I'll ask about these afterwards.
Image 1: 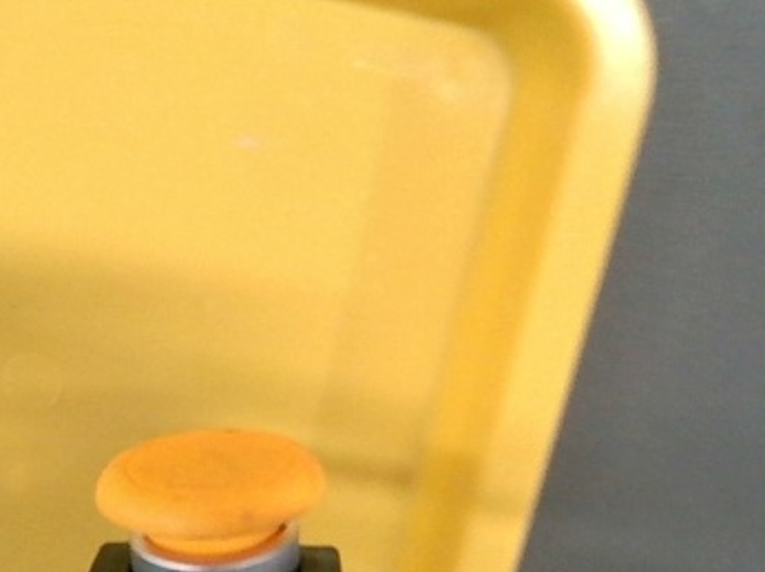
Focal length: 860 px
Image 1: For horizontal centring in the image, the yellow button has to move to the right.
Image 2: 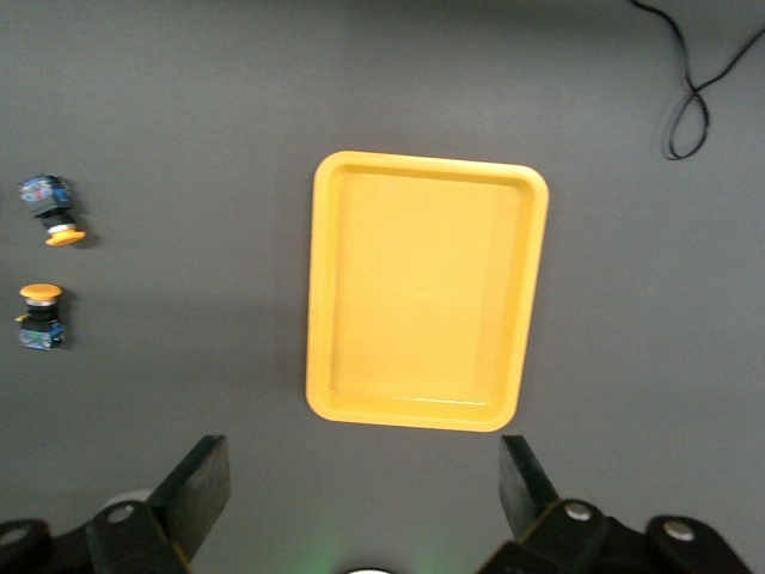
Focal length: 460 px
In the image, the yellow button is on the left.
